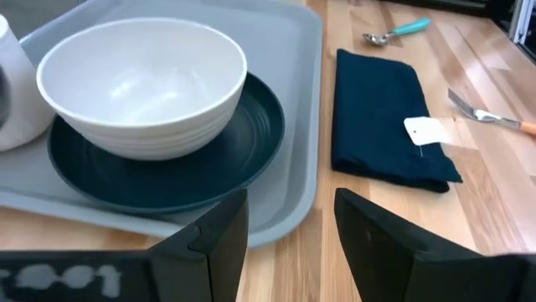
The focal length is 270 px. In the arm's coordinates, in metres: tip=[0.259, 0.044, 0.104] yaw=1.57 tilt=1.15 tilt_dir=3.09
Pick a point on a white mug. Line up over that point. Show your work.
White mug: pixel (30, 113)
Going straight down, the gripper lands at: (269, 294)
Error right in the picture ≈ -0.207 m
Error up in the picture ≈ 0.121 m
Picture right, in the arm's axes = (cos(yaw), sin(yaw)) = (cos(1.57), sin(1.57)) = (0.001, 1.000)
Picture up, in the arm's axes = (-sin(yaw), cos(yaw)) = (-1.000, 0.001)
Move = error right × picture right + error up × picture up = -0.207 × (0.001, 1.000) + 0.121 × (-1.000, 0.001) = (-0.121, -0.207) m
Target = tip + move = (0.259, 0.044) + (-0.121, -0.207) = (0.138, -0.163) m
Distance to move = √((-0.121)² + (-0.207)²) = 0.240 m
Lined up before moving (within 0.02 m)? 0.240 ≥ 0.02, so no
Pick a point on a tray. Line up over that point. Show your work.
Tray: pixel (283, 54)
Going straight down, the gripper lands at: (269, 294)
Error right in the picture ≈ 0.018 m
Error up in the picture ≈ 0.319 m
Picture right, in the arm's axes = (cos(yaw), sin(yaw)) = (cos(1.57), sin(1.57)) = (0.001, 1.000)
Picture up, in the arm's axes = (-sin(yaw), cos(yaw)) = (-1.000, 0.001)
Move = error right × picture right + error up × picture up = 0.018 × (0.001, 1.000) + 0.319 × (-1.000, 0.001) = (-0.319, 0.018) m
Target = tip + move = (0.259, 0.044) + (-0.319, 0.018) = (-0.060, 0.062) m
Distance to move = √((-0.319)² + 0.018²) = 0.320 m
Lined up before moving (within 0.02 m)? 0.320 ≥ 0.02, so no
